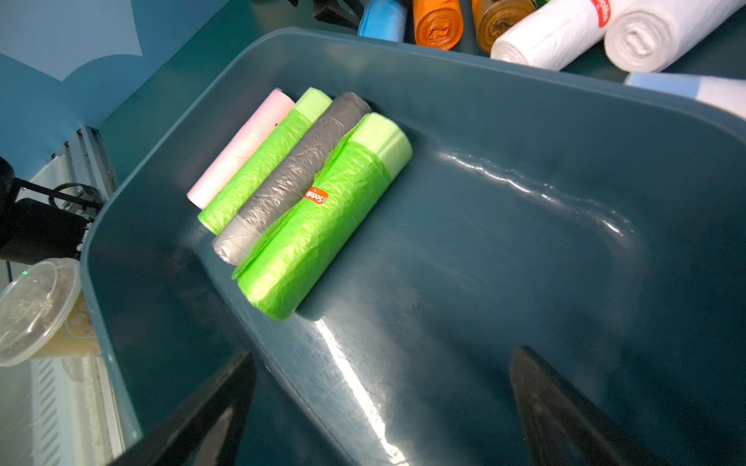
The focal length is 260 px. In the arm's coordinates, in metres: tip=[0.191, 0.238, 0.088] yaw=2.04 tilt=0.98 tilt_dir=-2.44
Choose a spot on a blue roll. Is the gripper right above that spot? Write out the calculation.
Blue roll: pixel (384, 16)
Spot straight below the gripper: (420, 371)
Gap right in the image ~ -0.007 m
Gap up in the image ~ 0.283 m
Image right, in the arm's axes = (cos(yaw), sin(yaw)) = (cos(2.04), sin(2.04)) = (-0.452, 0.892)
Image up, in the arm's axes = (-sin(yaw), cos(yaw)) = (-0.892, -0.452)
Move = gap right * image right + gap up * image up = -0.007 * (-0.452, 0.892) + 0.283 * (-0.892, -0.452) = (-0.249, -0.134) m
New position = tip + move = (0.191, 0.238) + (-0.249, -0.134) = (-0.058, 0.104) m
Length of the move = sqrt((-0.249)**2 + (-0.134)**2) = 0.283 m
Lined up (within 0.02 m)? 0.283 >= 0.02, so no
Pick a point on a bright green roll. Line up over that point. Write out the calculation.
Bright green roll: pixel (314, 101)
Spot straight below the gripper: (420, 371)
Gap right in the image ~ -0.075 m
Gap up in the image ~ 0.203 m
Image right, in the arm's axes = (cos(yaw), sin(yaw)) = (cos(2.04), sin(2.04)) = (-0.452, 0.892)
Image up, in the arm's axes = (-sin(yaw), cos(yaw)) = (-0.892, -0.452)
Move = gap right * image right + gap up * image up = -0.075 * (-0.452, 0.892) + 0.203 * (-0.892, -0.452) = (-0.147, -0.159) m
New position = tip + move = (0.191, 0.238) + (-0.147, -0.159) = (0.044, 0.079) m
Length of the move = sqrt((-0.147)**2 + (-0.159)**2) = 0.217 m
Lined up already (within 0.02 m)? 0.217 >= 0.02, so no
